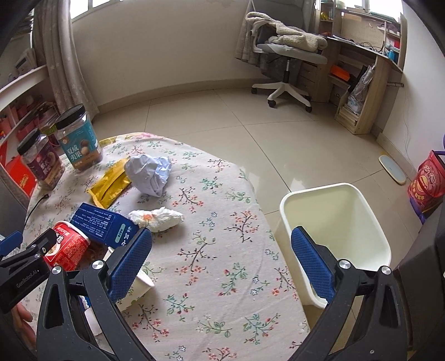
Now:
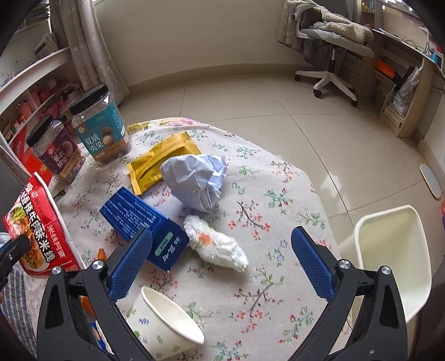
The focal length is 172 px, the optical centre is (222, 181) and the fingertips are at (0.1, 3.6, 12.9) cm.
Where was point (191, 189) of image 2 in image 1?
[144, 177]
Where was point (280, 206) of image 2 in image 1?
[211, 188]
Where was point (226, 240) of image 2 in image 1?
[165, 212]
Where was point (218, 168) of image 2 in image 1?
[165, 165]
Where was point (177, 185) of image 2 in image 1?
[135, 175]
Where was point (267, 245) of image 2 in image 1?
[201, 216]
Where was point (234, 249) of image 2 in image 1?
[173, 217]
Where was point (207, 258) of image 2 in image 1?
[153, 228]
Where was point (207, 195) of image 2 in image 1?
[155, 182]
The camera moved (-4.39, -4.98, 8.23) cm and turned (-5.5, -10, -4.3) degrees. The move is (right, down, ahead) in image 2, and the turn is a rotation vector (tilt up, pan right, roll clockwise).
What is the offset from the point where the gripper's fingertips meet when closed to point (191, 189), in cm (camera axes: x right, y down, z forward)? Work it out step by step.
Same point in image 1: (144, 177)
Lens distortion: small
Corrected for the turn = (144, 177) rotated by (5.5, 10, 4.3) degrees = (178, 157)
Parallax in y = 157 - 189 = -32 px
Pixels from centre = 157 - 181 = -24 px
Depth = (focal length · move down - pixels from centre · move ahead) / parallax = (172 · (-4.98) - (-24) · 8.23) / (-32) = (-856.56 - (-197.52)) / (-32) = -659.04 / (-32) = 20.6 cm
Right of the camera = (x - centre x) · depth / focal length = (191 - 222) · 20.6 / 172 = -3.7 cm
Down from the camera = (y - centre y) · depth / focal length = (189 - 181) · 20.6 / 172 = 1.0 cm
From the fingertips = (right, down, depth) - fingertips = (-3.7, 1.0, 20.6) - (0.1, 3.6, 12.9) = (-3.8, -2.6, 7.7) cm
Is that point where the fingertips would close? no
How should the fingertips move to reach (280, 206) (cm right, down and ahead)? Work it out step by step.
Same point in image 1: (211, 188)
Lens distortion: small
Corrected for the turn = (211, 188) rotated by (5.5, 10, 4.3) degrees = (241, 172)
Parallax in x = 241 - 280 = -39 px
Pixels from centre = 241 - 222 = 19 px
Depth = (focal length · move right - pixels from centre · move ahead) / parallax = (172 · (-4.39) - 19 · 8.23) / (-39) = (-755.08 - 156.37) / (-39) = -911.45 / (-39) = 23.4 cm
Right of the camera ≈ 8.2 cm
Down from the camera ≈ 3.5 cm
From the fingertips = (right, down, depth) - fingertips = (8.2, 3.5, 23.4) - (0.1, 3.6, 12.9) = (8.1, -0.1, 10.5) cm
Is that point where the fingertips would close? no
